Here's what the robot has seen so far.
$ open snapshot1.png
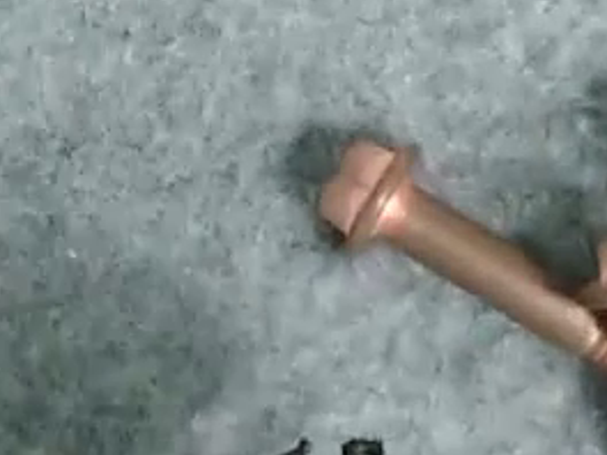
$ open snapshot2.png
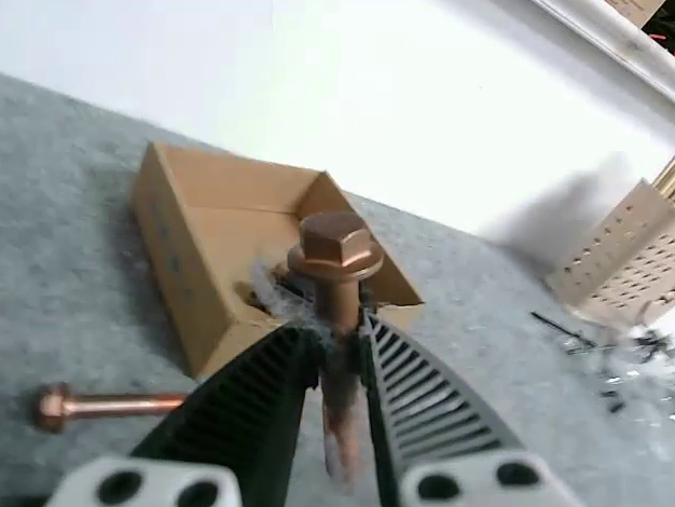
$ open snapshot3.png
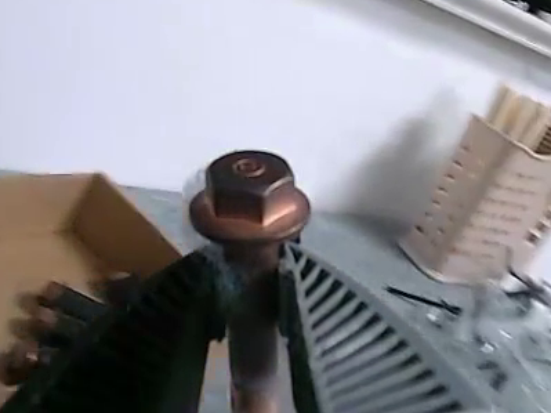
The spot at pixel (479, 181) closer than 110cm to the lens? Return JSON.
{"answer": true}
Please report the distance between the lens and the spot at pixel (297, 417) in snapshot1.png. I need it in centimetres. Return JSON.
{"answer_cm": 15.4}
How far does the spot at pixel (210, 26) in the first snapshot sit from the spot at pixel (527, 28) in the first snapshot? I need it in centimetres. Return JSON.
{"answer_cm": 4.9}
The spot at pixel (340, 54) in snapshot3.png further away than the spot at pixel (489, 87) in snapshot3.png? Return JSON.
{"answer": false}
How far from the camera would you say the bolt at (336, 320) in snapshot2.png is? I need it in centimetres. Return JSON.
{"answer_cm": 11.3}
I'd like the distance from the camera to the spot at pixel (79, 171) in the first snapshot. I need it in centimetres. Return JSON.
{"answer_cm": 16.5}
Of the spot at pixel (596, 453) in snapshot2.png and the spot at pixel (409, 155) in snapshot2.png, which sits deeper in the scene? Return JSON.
{"answer": "spot at pixel (409, 155) in snapshot2.png"}
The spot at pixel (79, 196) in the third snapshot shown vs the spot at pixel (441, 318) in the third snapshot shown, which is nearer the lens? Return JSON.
{"answer": "spot at pixel (79, 196) in the third snapshot shown"}
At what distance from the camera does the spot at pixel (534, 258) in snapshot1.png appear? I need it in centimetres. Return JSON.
{"answer_cm": 15.4}
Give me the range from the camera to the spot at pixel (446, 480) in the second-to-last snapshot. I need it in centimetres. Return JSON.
{"answer_cm": 7.6}
